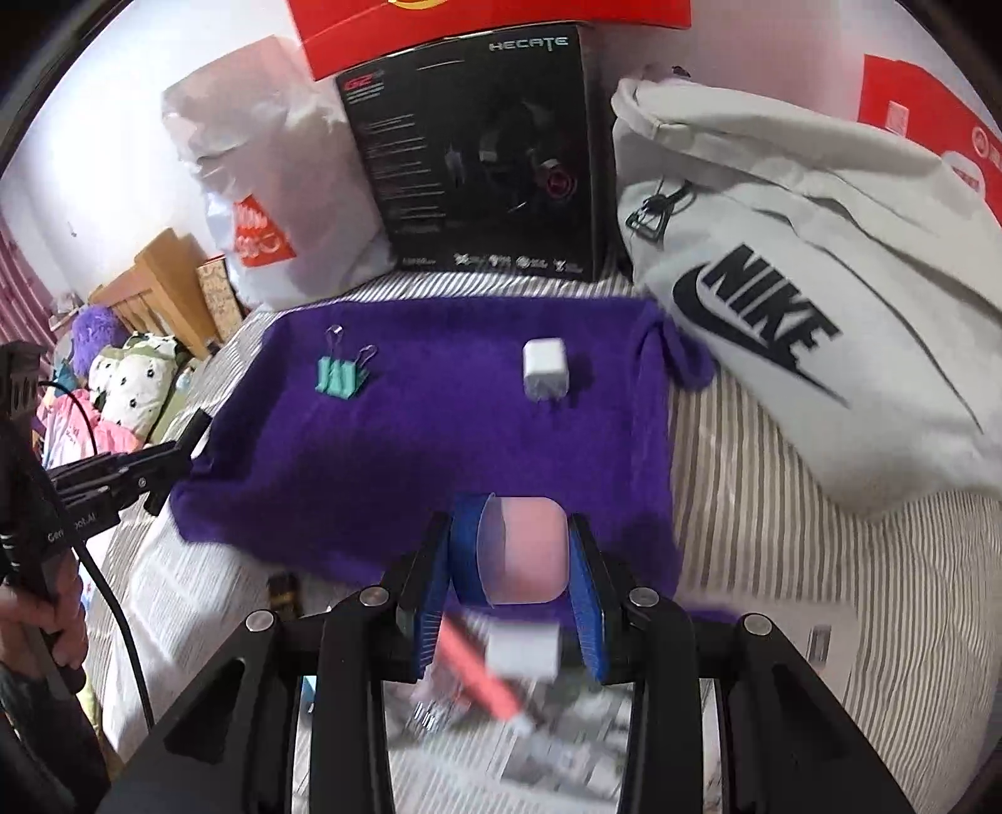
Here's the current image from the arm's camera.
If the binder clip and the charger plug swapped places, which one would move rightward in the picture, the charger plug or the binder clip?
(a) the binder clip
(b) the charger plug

a

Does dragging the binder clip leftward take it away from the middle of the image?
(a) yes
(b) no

a

